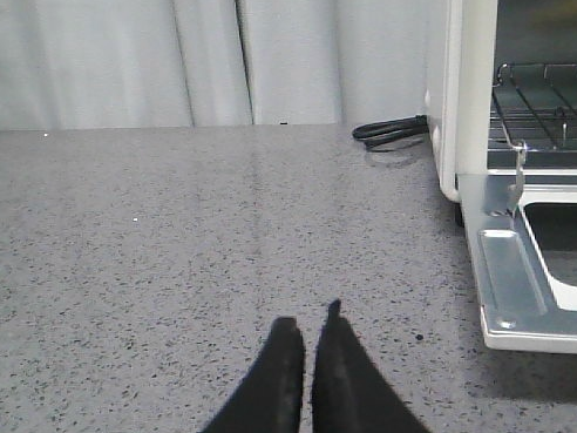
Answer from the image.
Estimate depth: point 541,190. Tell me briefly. Its depth is about 33 cm.
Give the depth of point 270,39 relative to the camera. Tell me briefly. Its depth is about 64 cm.
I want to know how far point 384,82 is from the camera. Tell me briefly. Maybe 65 cm.
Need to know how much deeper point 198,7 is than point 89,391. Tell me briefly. It's 37 cm farther away.
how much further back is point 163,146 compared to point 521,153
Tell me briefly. 31 cm farther.
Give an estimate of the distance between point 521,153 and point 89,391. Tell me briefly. Looks like 24 cm.
